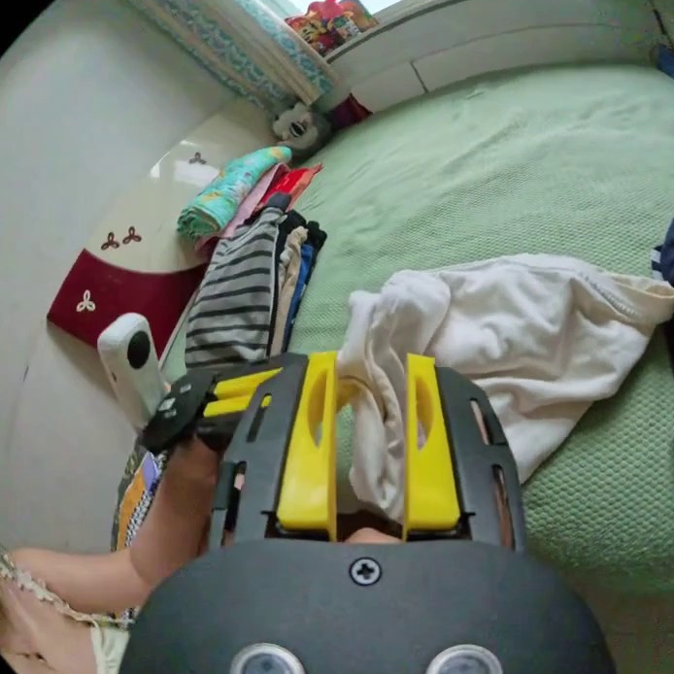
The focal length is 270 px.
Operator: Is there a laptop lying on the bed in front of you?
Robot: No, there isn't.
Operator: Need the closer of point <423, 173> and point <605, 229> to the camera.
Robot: Point <605, 229>, by the look of it.
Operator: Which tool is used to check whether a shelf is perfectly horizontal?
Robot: A spirit level.
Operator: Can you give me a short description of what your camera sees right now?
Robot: I see a bed with a textured green cover in a bright room, with a rumpled off-white garment lying in front of me. A row of folded clothes and fabric, including a grey and black striped piece, sits along the left side near the headboard. A grey plush toy rests in the far corner by a patterned curtain.
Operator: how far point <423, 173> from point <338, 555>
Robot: ~701 millimetres
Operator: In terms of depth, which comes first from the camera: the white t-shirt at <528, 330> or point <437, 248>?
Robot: It looks like the white t-shirt at <528, 330> is nearer.
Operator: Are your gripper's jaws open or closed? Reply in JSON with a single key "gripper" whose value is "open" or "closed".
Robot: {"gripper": "open"}
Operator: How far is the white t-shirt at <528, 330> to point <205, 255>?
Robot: Estimated: 1281 millimetres.
